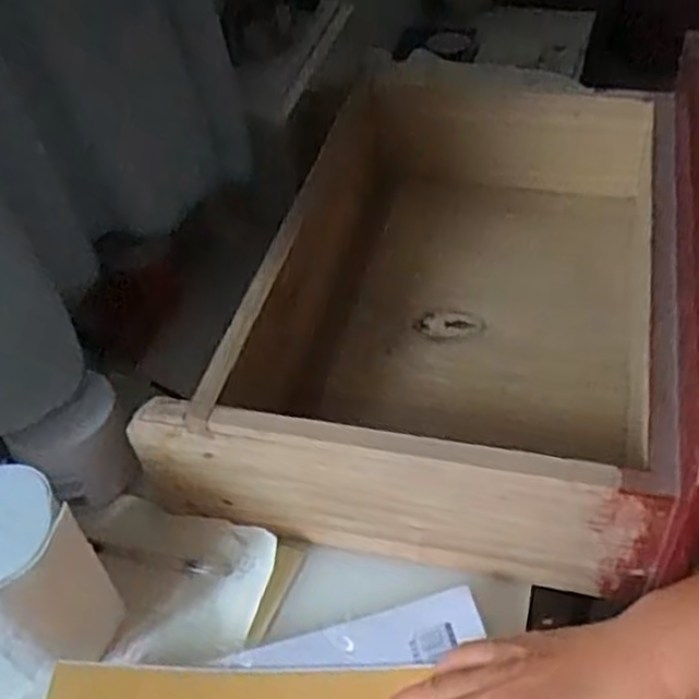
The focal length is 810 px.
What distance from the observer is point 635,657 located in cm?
36.8

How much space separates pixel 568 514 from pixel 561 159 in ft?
1.37

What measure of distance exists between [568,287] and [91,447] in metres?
0.40

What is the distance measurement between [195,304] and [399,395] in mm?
196

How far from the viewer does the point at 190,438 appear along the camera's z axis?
505mm

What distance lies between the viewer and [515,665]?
15.62 inches

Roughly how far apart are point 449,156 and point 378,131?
7.3cm

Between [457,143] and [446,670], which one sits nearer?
[446,670]

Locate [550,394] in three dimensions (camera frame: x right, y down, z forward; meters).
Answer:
(0.151, 0.034, 0.602)

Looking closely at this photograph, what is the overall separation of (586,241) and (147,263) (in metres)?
0.39

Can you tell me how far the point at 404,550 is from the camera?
53.5cm

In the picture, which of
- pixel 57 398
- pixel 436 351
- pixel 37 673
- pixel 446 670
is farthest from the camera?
pixel 436 351

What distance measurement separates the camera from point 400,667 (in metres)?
0.47

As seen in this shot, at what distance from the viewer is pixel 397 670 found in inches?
18.31

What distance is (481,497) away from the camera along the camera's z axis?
46.8 cm

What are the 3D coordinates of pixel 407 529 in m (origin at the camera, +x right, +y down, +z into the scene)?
(0.037, 0.115, 0.514)

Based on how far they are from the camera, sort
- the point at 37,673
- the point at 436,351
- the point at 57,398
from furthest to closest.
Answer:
the point at 436,351
the point at 57,398
the point at 37,673

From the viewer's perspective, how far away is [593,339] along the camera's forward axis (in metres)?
0.63

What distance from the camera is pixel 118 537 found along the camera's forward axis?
1.875ft

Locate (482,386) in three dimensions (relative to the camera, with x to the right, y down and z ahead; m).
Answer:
(0.104, 0.029, 0.628)

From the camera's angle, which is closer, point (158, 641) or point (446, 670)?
point (446, 670)

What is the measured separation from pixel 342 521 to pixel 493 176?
40.7 centimetres

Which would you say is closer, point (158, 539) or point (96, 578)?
point (96, 578)
